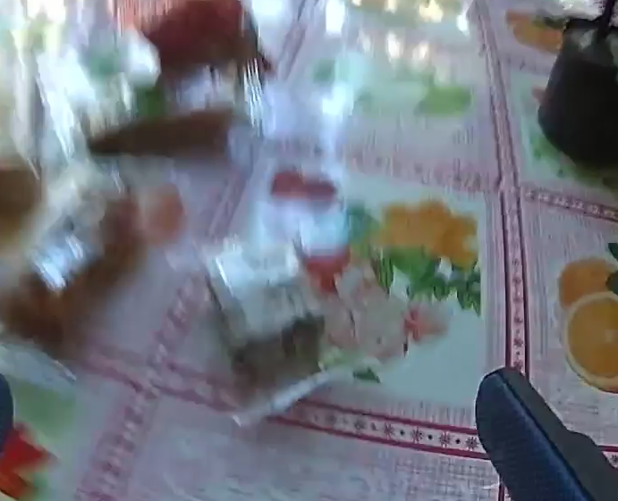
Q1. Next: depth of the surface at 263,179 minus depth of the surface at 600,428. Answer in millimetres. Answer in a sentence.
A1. The surface at 263,179 is 65 mm farther back.

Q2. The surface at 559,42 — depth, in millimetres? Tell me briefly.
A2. Somewhere near 353 mm.

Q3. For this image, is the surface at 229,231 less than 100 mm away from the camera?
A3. No.

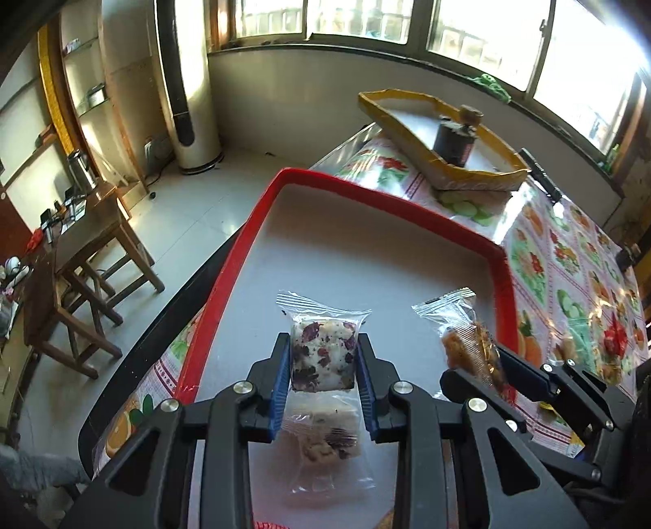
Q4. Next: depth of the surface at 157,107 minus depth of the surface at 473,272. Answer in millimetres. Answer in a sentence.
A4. The surface at 157,107 is 998 mm farther back.

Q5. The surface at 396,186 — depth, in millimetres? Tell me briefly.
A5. Somewhere near 257 mm.

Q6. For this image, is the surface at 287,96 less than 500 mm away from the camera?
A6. No.

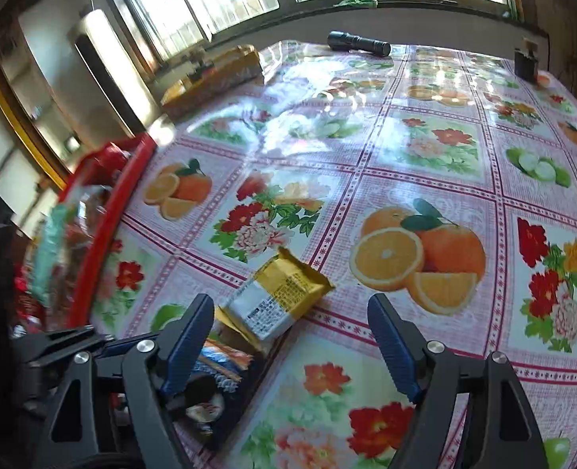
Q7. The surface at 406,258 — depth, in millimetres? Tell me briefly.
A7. Somewhere near 139 mm.

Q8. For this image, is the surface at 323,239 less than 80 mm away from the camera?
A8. No.

